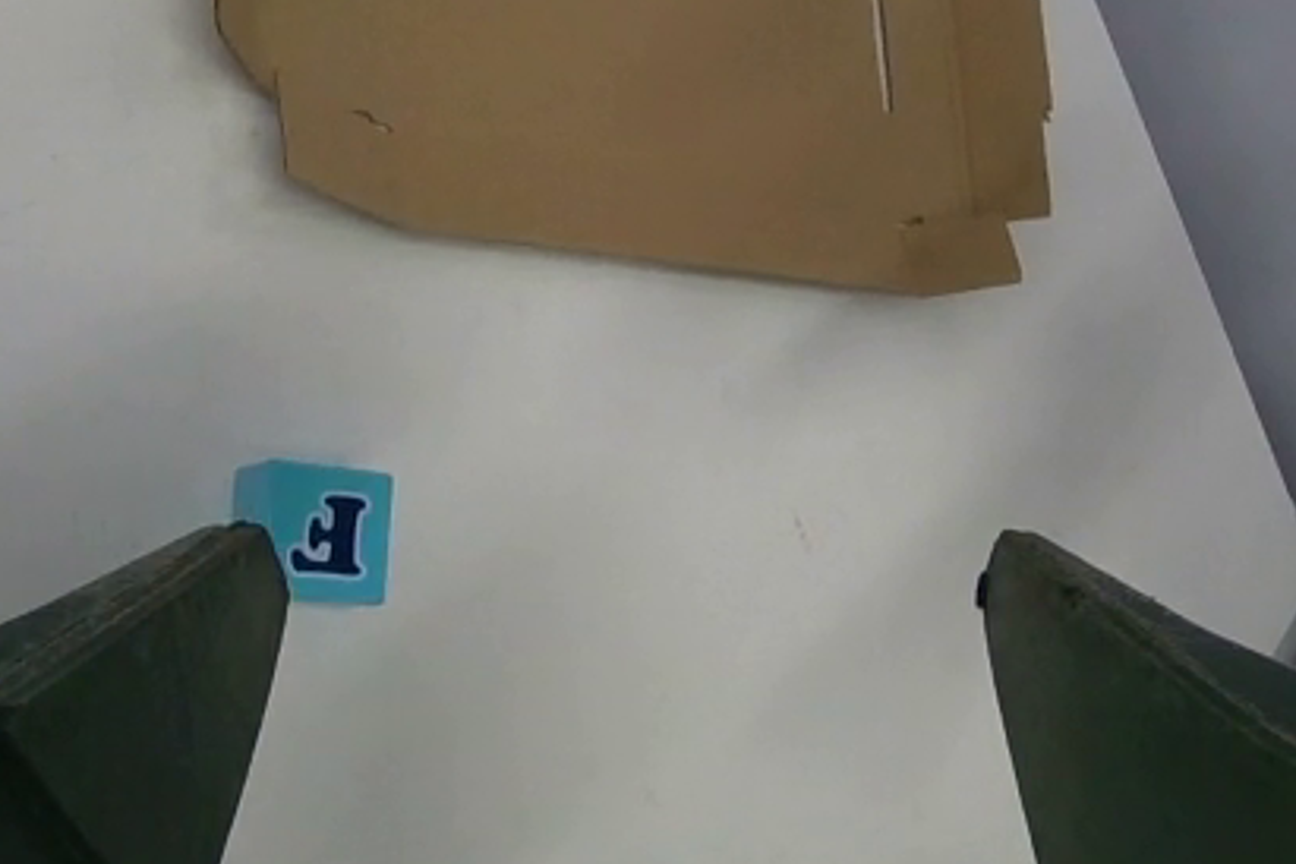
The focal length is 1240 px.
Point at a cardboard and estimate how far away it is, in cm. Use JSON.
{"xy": [629, 23], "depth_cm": 36.0}
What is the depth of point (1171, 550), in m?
0.517
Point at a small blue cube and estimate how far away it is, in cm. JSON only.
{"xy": [326, 518], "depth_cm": 26.1}
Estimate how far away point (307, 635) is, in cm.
27.4
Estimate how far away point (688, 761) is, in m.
0.338
